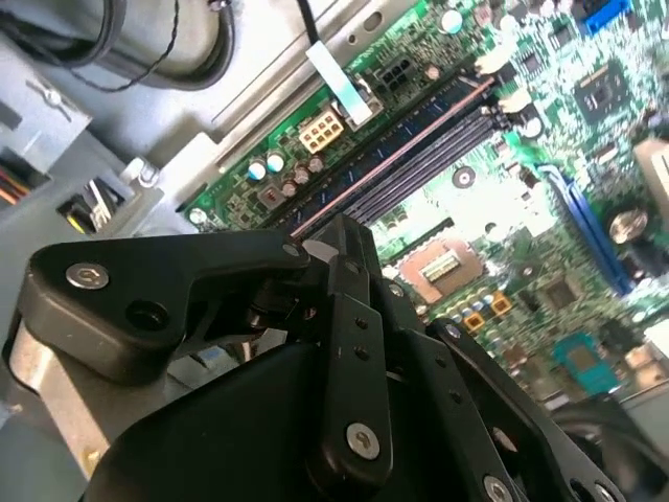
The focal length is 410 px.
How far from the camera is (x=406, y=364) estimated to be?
3.64 inches

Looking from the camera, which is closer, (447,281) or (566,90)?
(566,90)

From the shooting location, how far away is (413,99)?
0.623ft

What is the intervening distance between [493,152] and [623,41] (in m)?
0.070

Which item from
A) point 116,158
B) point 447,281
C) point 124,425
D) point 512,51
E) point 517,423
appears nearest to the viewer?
point 124,425

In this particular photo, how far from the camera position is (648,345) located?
0.256m

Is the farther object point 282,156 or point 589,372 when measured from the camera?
point 589,372

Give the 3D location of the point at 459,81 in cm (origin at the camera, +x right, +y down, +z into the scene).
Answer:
(5.4, -7.2, 17.5)

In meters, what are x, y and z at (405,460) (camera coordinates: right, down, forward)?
(0.012, 0.036, 0.070)

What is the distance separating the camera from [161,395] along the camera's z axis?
6.8cm

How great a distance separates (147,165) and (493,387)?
0.160 m

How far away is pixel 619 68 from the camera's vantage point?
0.618ft

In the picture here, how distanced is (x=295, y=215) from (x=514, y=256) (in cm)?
13.1

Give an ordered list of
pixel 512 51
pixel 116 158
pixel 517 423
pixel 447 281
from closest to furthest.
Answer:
1. pixel 517 423
2. pixel 512 51
3. pixel 116 158
4. pixel 447 281

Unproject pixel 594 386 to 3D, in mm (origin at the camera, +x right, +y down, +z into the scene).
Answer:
(155, 81, 243)

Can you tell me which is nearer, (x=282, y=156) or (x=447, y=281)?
(x=282, y=156)

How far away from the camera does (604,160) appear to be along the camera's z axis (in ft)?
0.683

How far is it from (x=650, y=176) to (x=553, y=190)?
0.047m

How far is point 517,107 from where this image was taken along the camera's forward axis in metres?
0.178

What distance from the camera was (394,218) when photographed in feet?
0.729

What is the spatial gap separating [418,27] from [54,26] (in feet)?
0.523

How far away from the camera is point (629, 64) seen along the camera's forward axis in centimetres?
18.8

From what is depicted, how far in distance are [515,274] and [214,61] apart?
0.655ft
